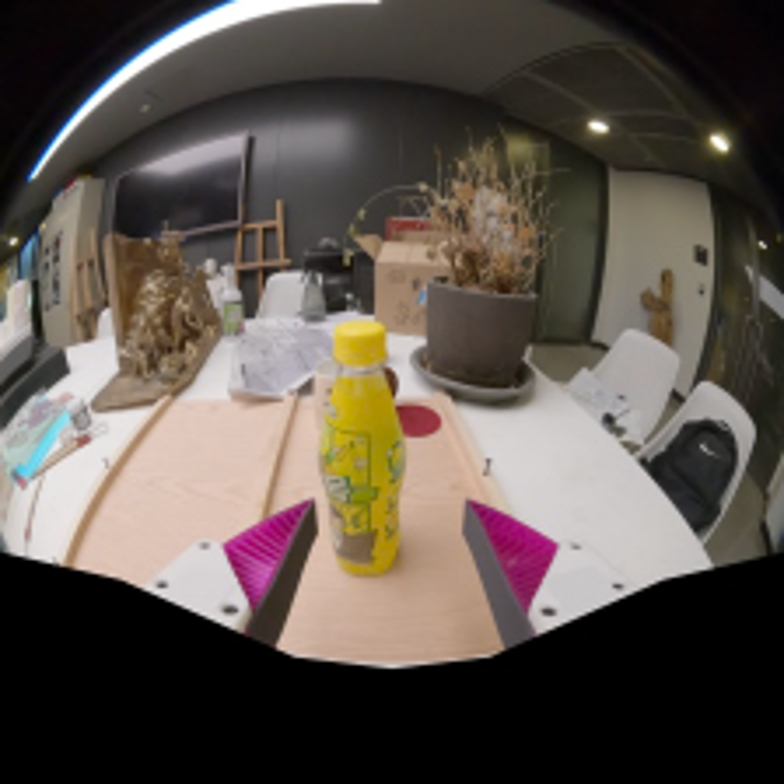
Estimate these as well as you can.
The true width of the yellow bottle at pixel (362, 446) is 54mm.
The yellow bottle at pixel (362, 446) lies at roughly 183mm from the camera.
